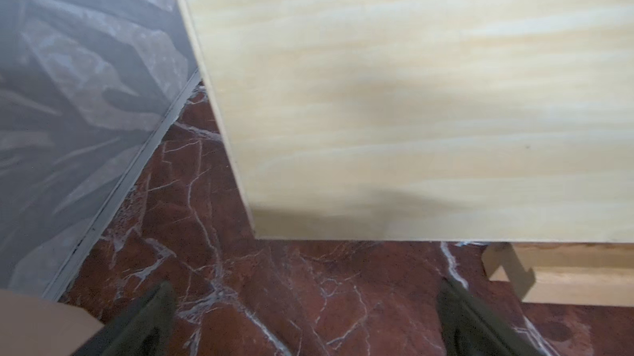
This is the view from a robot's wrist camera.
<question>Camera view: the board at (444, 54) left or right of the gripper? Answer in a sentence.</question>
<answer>Compared with the jaws, the board at (444, 54) is off to the right.</answer>
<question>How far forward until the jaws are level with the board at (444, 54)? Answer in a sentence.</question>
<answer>Depth-wise, along the approach, the board at (444, 54) lies in front of the fingers by 2.1 centimetres.</answer>
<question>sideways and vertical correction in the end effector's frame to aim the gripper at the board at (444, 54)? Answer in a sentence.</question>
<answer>The in-plane displacement from the gripper axis to the board at (444, 54) amounts to 4.2 centimetres right and 7.3 centimetres up.</answer>
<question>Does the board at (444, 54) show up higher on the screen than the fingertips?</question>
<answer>Yes.</answer>
